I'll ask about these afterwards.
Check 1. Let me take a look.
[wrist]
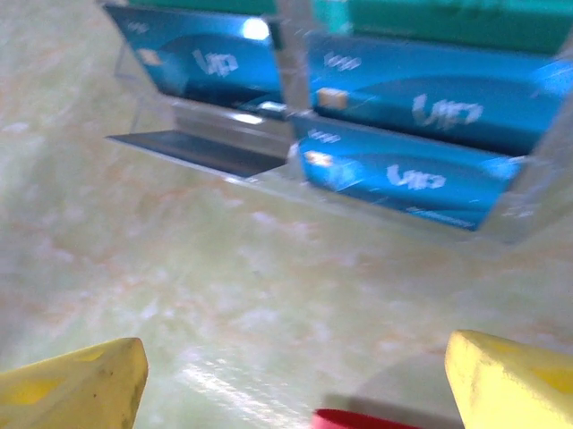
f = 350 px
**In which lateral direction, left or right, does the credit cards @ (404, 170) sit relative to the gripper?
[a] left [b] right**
[b]

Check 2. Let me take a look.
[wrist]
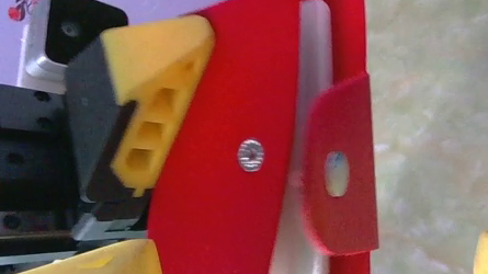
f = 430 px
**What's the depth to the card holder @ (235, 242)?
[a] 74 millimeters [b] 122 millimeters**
[b]

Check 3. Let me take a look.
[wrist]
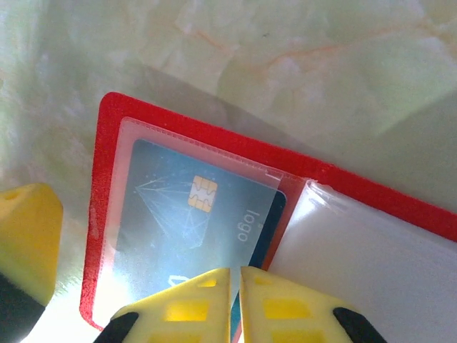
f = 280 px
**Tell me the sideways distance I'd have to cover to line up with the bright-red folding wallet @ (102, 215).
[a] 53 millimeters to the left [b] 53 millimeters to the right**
[a]

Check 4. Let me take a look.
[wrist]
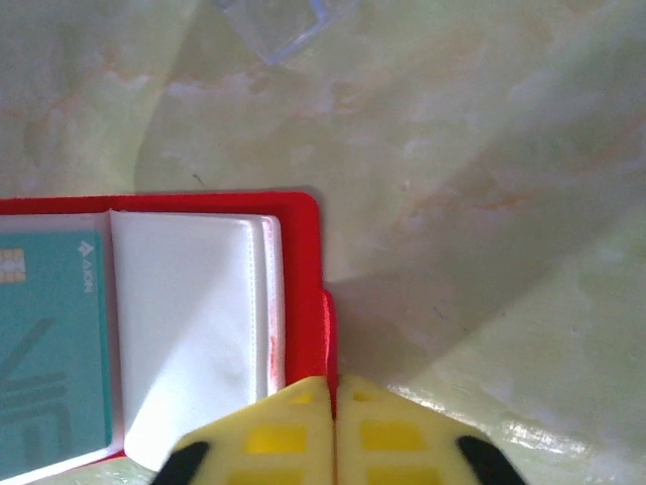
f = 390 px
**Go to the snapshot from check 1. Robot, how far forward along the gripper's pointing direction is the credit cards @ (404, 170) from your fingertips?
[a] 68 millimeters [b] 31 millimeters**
[a]

